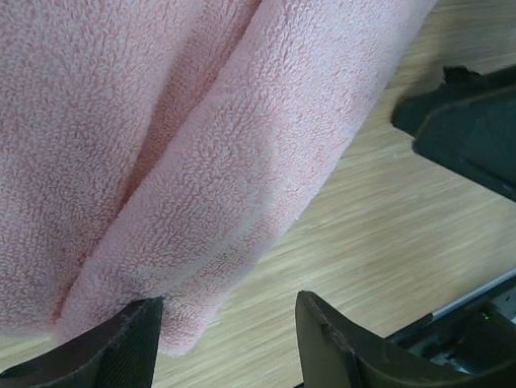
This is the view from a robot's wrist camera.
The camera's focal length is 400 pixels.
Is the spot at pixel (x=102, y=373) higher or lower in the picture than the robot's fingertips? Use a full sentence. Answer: In the picture, the spot at pixel (x=102, y=373) appears lower than the robot's fingertips.
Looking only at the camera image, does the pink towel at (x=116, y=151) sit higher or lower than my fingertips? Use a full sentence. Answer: In the camera image, the pink towel at (x=116, y=151) appears higher than the fingertips.
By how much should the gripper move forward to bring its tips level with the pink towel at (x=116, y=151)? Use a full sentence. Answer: The axial distance from the jaws to the pink towel is 24 mm.
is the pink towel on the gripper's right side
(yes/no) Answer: No
